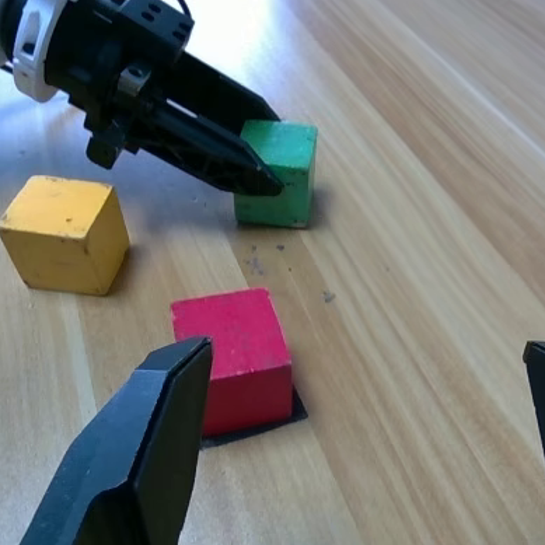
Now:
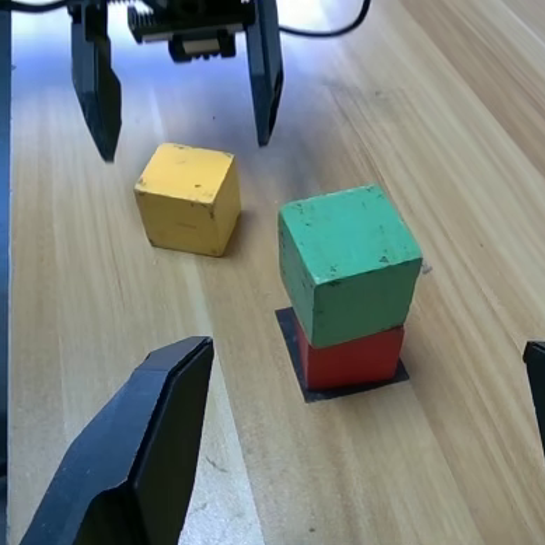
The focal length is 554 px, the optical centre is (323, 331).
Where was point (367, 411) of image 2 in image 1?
[262, 456]
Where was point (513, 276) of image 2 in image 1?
[421, 300]
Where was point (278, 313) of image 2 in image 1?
hidden
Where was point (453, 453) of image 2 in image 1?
[355, 497]
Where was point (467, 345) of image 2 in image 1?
[371, 376]
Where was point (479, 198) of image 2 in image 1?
[386, 221]
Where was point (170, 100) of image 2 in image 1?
[59, 132]
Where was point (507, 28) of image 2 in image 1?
[415, 54]
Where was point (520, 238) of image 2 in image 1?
[428, 261]
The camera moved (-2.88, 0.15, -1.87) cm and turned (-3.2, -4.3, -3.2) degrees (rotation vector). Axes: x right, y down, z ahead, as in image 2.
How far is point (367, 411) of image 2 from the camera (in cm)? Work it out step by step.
Match in image 1: (262, 456)
Lens distortion: small
With the camera's turn undone = (262, 456) rotated by (3.2, 4.3, 3.2) degrees = (298, 421)
Shift in x = 298 − 367 = -69 px
Pixels from centre = 298 − 323 = -25 px
Depth = (focal length × move right − pixels from centre × move ahead) ÷ shift = (554 × (-2.88) − (-25) × (-1.87)) ÷ (-69) = (-1595.52 − 46.75) ÷ (-69) = -1642.27 ÷ (-69) = 23.8 cm
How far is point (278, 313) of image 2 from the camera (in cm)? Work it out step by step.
Match in image 1: hidden, so can't triangulate
Estimated depth ≈ 26.6 cm
